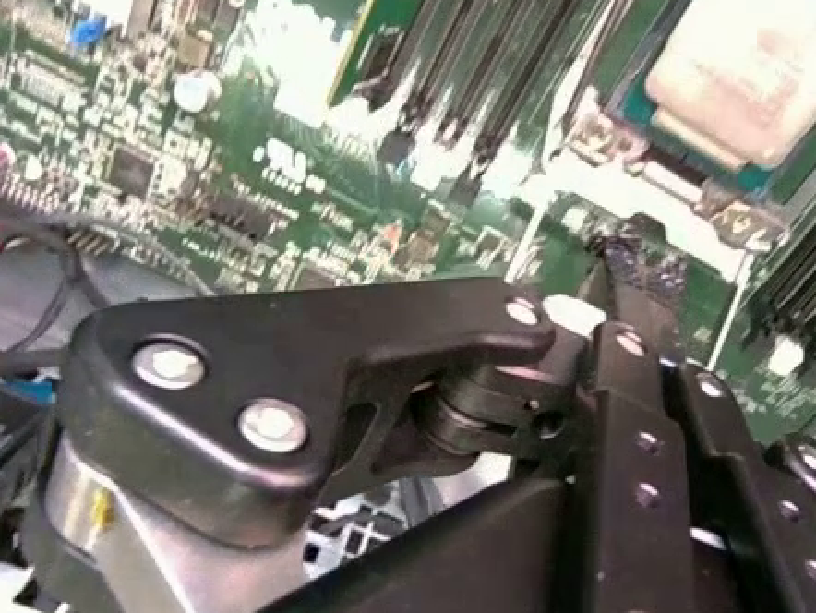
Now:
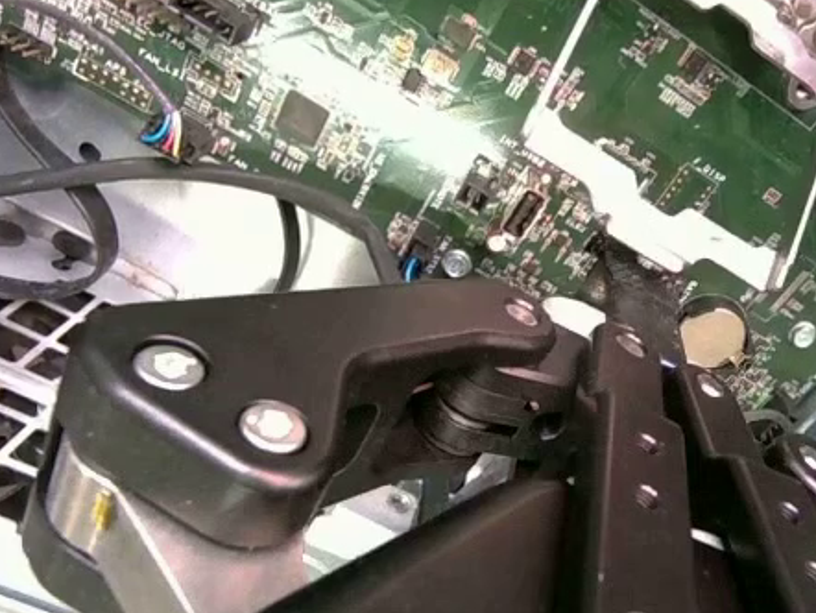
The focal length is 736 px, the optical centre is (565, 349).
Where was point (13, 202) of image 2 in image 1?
hidden
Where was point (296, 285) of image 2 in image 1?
hidden
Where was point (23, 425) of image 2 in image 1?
hidden
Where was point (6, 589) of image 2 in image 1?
out of view
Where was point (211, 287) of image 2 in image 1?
hidden
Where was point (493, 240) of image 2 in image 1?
hidden
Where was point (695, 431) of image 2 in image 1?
on the gripper
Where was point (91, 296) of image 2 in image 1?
hidden
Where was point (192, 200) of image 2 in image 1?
hidden
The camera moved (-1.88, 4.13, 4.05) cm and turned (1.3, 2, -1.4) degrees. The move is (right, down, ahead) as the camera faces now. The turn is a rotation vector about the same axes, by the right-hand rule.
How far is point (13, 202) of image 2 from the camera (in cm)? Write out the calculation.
Match in image 1: hidden, so can't triangulate
Estimated depth ~ 21.0 cm
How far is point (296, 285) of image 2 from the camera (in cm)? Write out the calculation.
Match in image 1: hidden, so can't triangulate
Estimated depth ~ 22.2 cm
